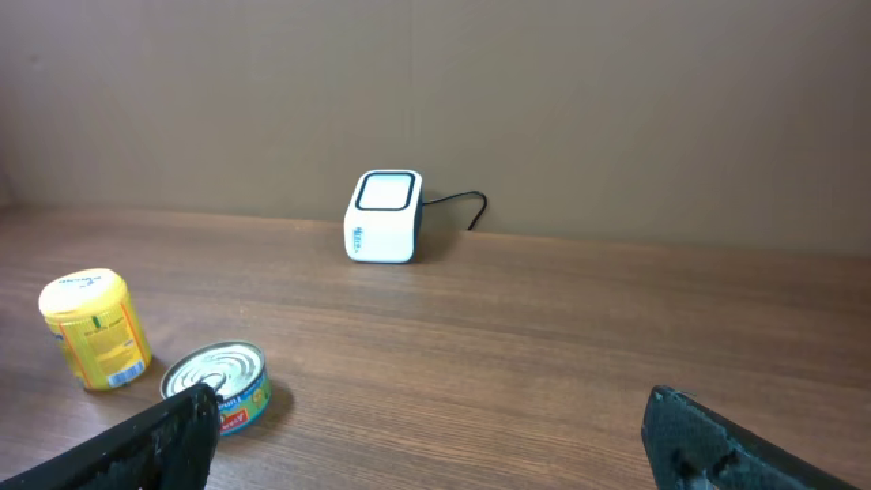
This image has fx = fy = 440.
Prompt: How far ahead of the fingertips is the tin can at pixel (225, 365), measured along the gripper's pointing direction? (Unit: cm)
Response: 20.2

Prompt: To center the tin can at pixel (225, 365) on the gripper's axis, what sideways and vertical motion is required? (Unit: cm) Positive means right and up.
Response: [-16.4, -16.0]

